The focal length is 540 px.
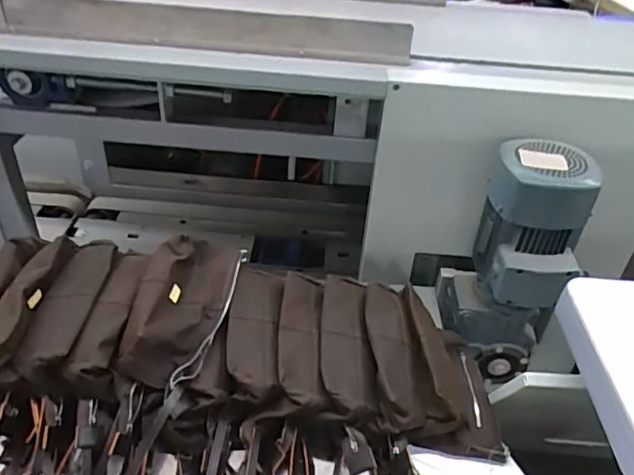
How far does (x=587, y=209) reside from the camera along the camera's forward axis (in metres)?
0.81

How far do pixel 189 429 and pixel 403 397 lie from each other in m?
0.27

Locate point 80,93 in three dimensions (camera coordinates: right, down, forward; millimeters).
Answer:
(-456, -278, 1044)

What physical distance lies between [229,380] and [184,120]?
512mm

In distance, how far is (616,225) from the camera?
1016 mm

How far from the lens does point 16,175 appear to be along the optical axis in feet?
3.68

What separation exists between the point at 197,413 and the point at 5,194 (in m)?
0.71

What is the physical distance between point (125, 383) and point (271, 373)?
0.18 m

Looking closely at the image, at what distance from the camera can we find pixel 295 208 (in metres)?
1.60

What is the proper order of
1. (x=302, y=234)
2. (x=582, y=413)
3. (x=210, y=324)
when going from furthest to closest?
(x=302, y=234) > (x=582, y=413) > (x=210, y=324)

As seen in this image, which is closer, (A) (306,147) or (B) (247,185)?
(A) (306,147)

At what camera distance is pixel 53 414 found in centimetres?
65.4

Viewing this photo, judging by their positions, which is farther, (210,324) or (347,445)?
(210,324)

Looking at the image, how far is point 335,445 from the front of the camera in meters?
0.69

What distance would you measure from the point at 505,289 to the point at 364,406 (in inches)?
12.64

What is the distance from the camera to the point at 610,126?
94.6 centimetres

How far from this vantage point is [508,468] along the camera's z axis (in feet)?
2.34

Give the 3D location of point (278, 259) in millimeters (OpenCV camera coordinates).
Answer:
(-107, 62, 1494)

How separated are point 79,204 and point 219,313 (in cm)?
98.4

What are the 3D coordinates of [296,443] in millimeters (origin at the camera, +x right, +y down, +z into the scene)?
(-27, 264, 693)

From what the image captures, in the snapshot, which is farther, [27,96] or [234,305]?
[27,96]

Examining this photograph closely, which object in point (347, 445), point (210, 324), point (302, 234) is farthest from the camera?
point (302, 234)

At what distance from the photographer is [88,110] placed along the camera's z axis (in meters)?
1.02
